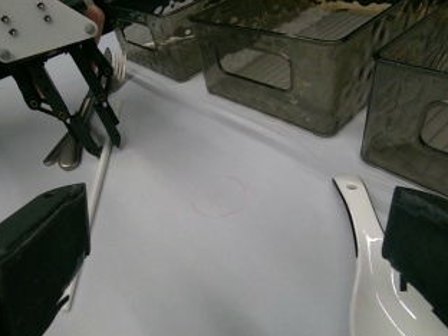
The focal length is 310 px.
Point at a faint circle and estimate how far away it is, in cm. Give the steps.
Position in the image: (220, 194)
Opposite edges: (191, 196), (244, 196)
Size in the image = 244 - 191 = 53 px
Actual size ≈ 3.9 cm
Depth = focal length × actual size / size in the image = 310 × 3.9 / 53 = 22.8 cm
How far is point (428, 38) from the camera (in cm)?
21.0
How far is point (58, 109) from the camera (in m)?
0.263
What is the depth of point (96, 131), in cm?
32.8
